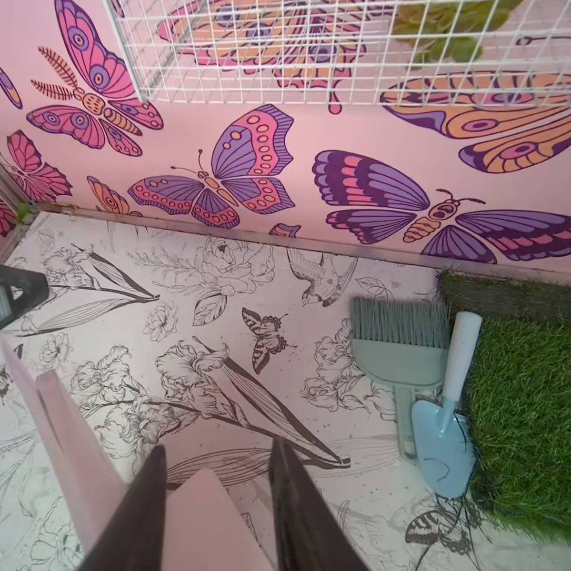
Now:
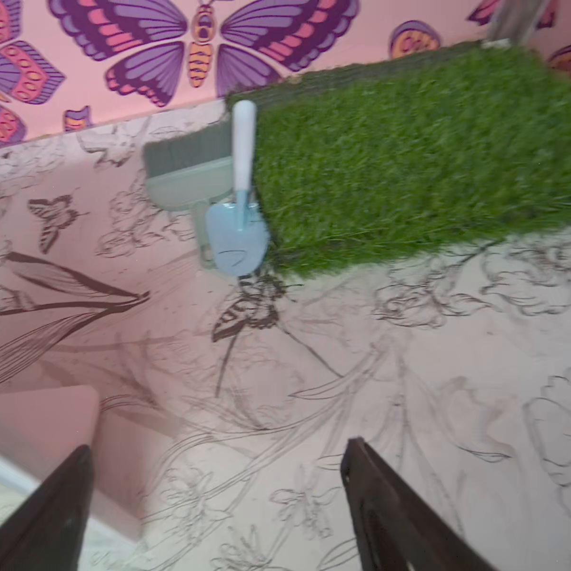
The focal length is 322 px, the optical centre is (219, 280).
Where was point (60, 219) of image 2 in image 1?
[270, 342]
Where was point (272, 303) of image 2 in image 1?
[466, 530]
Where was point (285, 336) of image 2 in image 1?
[474, 569]
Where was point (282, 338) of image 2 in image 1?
[472, 569]
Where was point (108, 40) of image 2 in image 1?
[348, 196]
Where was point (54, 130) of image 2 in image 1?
[261, 230]
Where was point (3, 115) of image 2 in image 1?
[226, 211]
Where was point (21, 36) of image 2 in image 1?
[277, 176]
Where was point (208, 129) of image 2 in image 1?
[418, 305]
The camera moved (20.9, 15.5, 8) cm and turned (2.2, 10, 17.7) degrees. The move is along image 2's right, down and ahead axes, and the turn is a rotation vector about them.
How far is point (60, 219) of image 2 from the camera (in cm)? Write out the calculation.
Same point in image 1: (270, 342)
Lens distortion: small
With the camera's turn undone = (270, 342) rotated by (-2.2, -10, -17.7) degrees = (233, 344)
Parallax in x = 233 - 60 = 173 px
Pixels from centre = 233 - 219 = 14 px
Depth = (focal length × move right - pixels from centre × move ahead) / parallax = (322 × 20.9 - 14 × 8) / 173 = (6729.8 - 112) / 173 = 6617.8 / 173 = 38.3 cm
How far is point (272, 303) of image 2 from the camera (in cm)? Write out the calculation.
Same point in image 1: (466, 530)
Lens distortion: small, but non-square pixels can throw off triangulation
Depth by eye ≈ 28.7 cm
